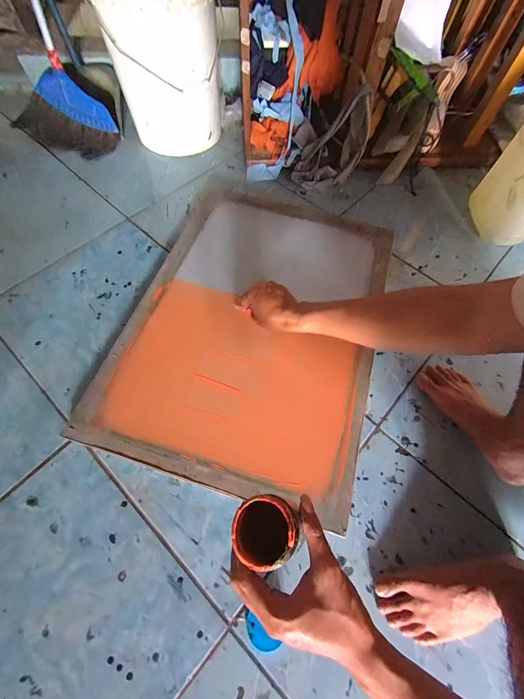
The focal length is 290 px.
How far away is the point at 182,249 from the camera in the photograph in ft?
2.278

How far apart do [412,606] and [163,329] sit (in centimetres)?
62.6

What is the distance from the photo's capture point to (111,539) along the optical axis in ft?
1.529

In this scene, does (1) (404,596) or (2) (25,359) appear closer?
(1) (404,596)

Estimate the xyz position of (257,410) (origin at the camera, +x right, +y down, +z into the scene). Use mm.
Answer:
(-9, 116, 548)

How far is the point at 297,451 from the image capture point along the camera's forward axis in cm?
51.6

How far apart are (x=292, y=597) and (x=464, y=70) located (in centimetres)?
128.0

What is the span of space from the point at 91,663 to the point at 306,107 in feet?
4.286

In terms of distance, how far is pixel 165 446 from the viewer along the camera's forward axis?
0.508m

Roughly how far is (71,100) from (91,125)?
65 millimetres

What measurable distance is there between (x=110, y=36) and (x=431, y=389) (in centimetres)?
105.0

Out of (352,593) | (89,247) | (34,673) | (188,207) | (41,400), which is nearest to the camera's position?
(352,593)

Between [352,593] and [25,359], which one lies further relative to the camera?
[25,359]

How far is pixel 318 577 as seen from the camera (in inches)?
10.44

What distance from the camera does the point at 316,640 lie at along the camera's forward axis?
0.249m

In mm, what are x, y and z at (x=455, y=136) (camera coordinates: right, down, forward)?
(567, -624, 839)

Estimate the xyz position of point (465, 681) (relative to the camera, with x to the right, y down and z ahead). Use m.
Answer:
(0.287, 0.468, 0.404)

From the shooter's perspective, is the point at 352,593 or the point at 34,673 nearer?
the point at 352,593

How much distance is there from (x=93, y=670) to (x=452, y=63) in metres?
1.556

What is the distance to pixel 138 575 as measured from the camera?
0.447m

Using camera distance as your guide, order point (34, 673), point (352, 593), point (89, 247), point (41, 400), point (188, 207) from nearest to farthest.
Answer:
point (352, 593), point (34, 673), point (41, 400), point (89, 247), point (188, 207)

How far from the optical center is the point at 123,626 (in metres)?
0.421

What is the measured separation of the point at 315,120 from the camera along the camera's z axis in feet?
2.850
